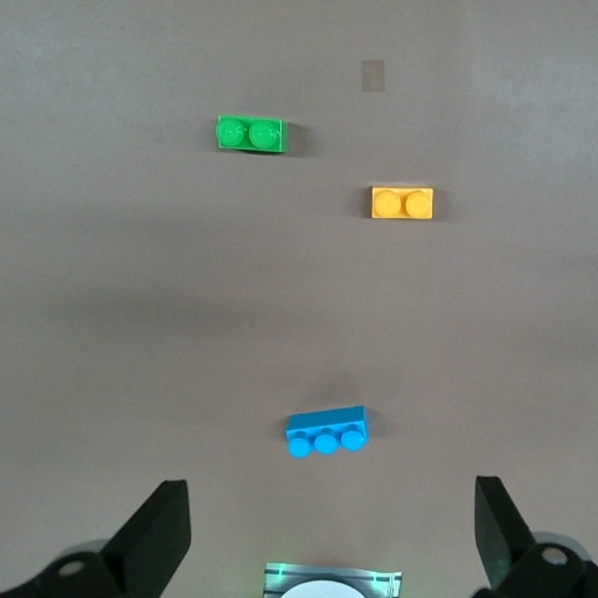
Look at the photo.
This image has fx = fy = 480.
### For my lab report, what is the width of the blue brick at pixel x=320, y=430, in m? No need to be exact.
0.05 metres

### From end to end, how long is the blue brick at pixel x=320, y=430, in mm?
98 millimetres

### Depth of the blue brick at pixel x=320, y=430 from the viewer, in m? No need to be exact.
0.58 metres

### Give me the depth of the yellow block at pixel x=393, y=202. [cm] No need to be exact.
49 centimetres

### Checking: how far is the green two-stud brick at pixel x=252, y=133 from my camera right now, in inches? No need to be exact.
18 inches

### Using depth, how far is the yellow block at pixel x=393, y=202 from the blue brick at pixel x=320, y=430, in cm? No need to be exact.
28 centimetres

